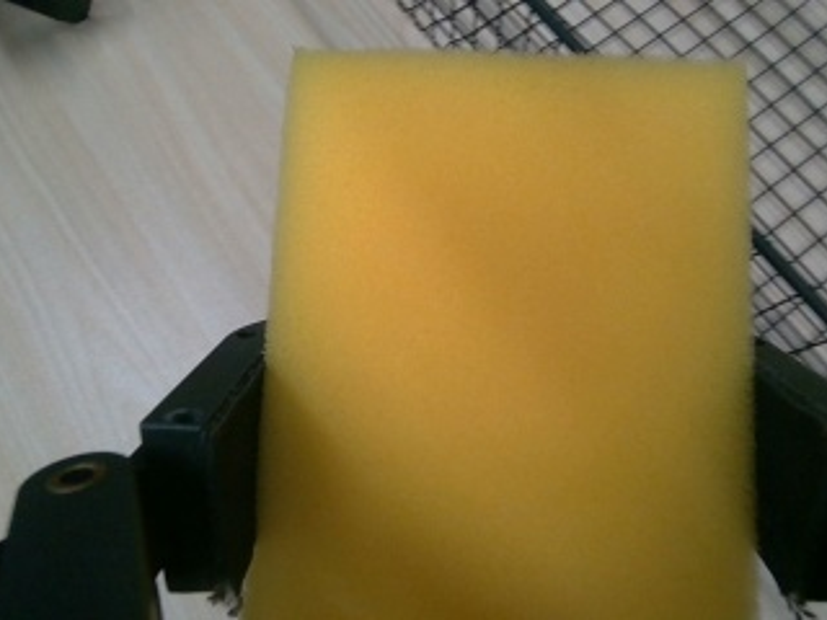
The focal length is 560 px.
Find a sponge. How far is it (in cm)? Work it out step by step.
Location: (507, 337)
Edges: (270, 335), (750, 335)
Span in the image = 750 - 270 = 480 px
Actual span ≈ 6.1 cm
Depth = focal length · actual span / span in the image = 560 · 6.1 / 480 = 7.1 cm
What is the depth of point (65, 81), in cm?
25.1
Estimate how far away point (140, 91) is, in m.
0.248
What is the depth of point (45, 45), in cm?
25.6
